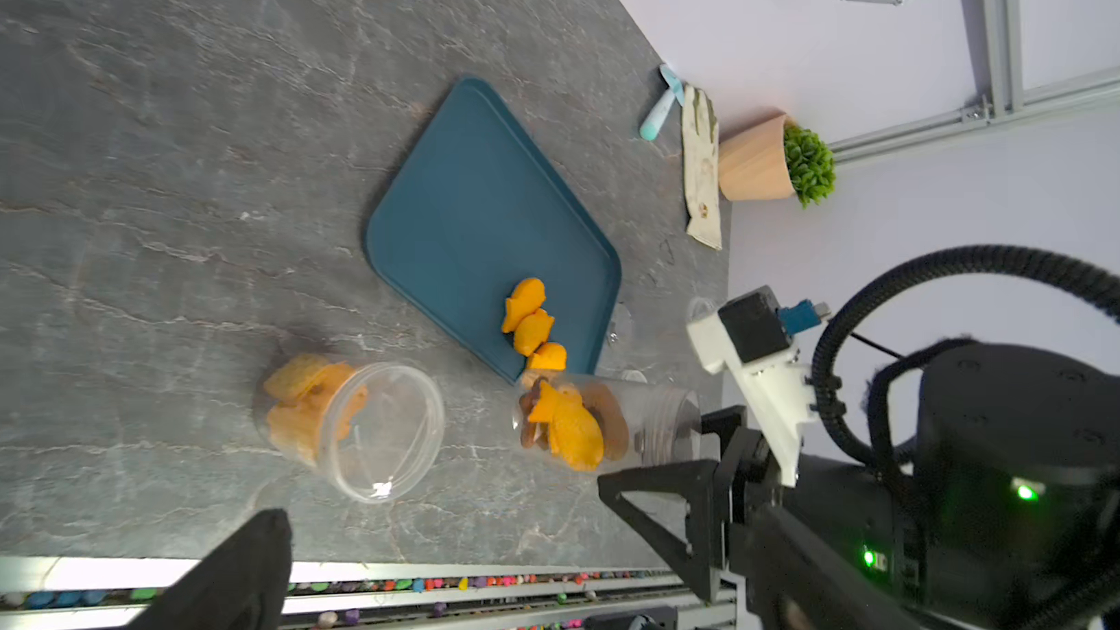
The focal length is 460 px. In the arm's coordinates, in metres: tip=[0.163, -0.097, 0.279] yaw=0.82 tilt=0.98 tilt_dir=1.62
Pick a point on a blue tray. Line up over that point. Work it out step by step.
Blue tray: at (477, 221)
Where the gripper would land: (193, 421)
Error right in the picture ~ 0.211 m
Error up in the picture ~ 0.153 m
Picture right, in the arm's axes = (cos(yaw), sin(yaw)) = (cos(0.82), sin(0.82)) = (0.682, 0.731)
Picture up, in the arm's axes = (-sin(yaw), cos(yaw)) = (-0.731, 0.682)
Move = error right * picture right + error up * picture up = 0.211 * (0.682, 0.731) + 0.153 * (-0.731, 0.682) = (0.032, 0.259) m
New position = tip + move = (0.163, -0.097) + (0.032, 0.259) = (0.195, 0.162) m
Length of the move = sqrt(0.032**2 + 0.259**2) = 0.261 m
Lined up before the move (within 0.02 m)? 0.261 >= 0.02, so no
